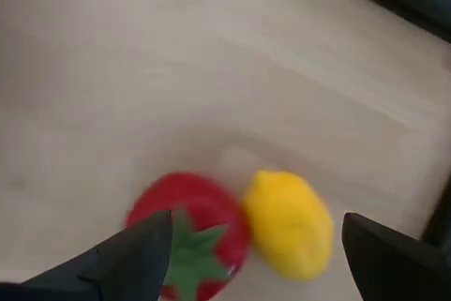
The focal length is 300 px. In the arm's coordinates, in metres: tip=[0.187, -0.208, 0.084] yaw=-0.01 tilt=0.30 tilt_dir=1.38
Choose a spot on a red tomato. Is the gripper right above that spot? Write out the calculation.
Red tomato: at (184, 238)
Where the gripper would land: (245, 195)
Gap right in the image ≈ -0.031 m
Gap up in the image ≈ -0.017 m
Image right, in the arm's axes = (cos(yaw), sin(yaw)) = (cos(-0.01), sin(-0.01)) = (1.000, -0.010)
Image up, in the arm's axes = (-sin(yaw), cos(yaw)) = (0.010, 1.000)
Move = gap right · image right + gap up · image up = -0.031 · (1.000, -0.010) + (-0.017) · (0.010, 1.000) = (-0.031, -0.017) m
Goal = tip + move = (0.187, -0.208) + (-0.031, -0.017) = (0.156, -0.225) m
Length of the move = √((-0.031)² + (-0.017)²) = 0.035 m
Lined up (within 0.02 m)? 0.035 ≥ 0.02, so no
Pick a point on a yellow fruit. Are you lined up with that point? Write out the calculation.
Yellow fruit: at (288, 225)
Where the gripper would land: (245, 195)
Gap right in the image ≈ 0.021 m
Gap up in the image ≈ -0.015 m
Image right, in the arm's axes = (cos(yaw), sin(yaw)) = (cos(-0.01), sin(-0.01)) = (1.000, -0.010)
Image up, in the arm's axes = (-sin(yaw), cos(yaw)) = (0.010, 1.000)
Move = gap right · image right + gap up · image up = 0.021 · (1.000, -0.010) + (-0.015) · (0.010, 1.000) = (0.021, -0.015) m
Goal = tip + move = (0.187, -0.208) + (0.021, -0.015) = (0.208, -0.223) m
Length of the move = √(0.021² + (-0.015)²) = 0.026 m
Lined up (within 0.02 m)? 0.026 ≥ 0.02, so no
